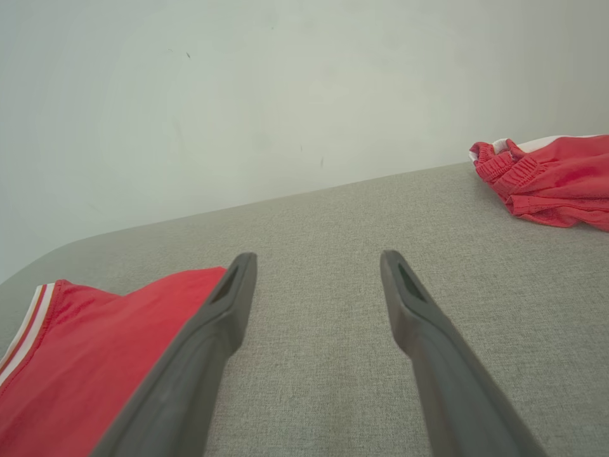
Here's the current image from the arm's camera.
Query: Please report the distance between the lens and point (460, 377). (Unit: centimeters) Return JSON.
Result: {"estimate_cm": 6}
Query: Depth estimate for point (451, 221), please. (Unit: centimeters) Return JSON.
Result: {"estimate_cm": 29}
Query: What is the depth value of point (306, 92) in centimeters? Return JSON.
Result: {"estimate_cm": 59}
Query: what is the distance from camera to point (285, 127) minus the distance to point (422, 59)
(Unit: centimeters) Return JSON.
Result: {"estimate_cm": 9}
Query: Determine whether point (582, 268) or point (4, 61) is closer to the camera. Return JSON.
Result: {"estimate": "point (582, 268)"}
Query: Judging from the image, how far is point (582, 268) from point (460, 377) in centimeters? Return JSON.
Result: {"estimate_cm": 22}
